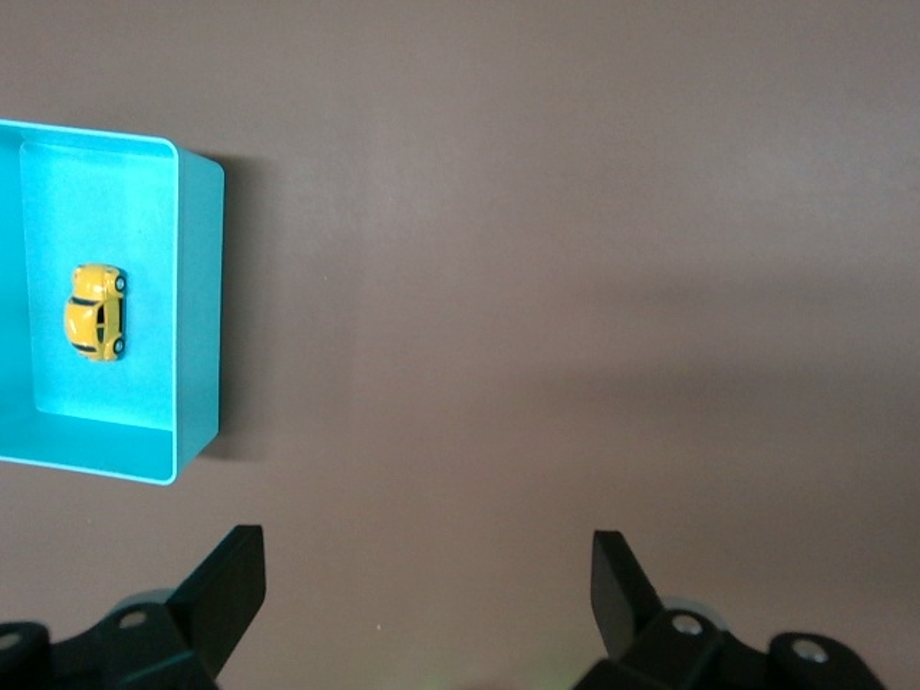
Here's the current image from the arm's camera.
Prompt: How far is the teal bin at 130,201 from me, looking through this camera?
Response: approx. 0.582 m

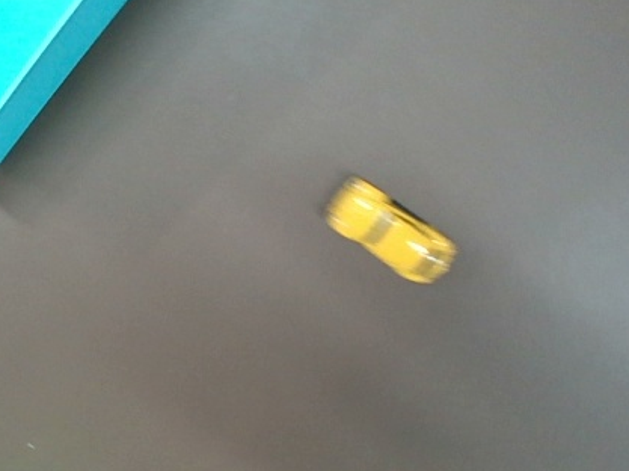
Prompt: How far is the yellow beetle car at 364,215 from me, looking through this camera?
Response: approx. 0.479 m

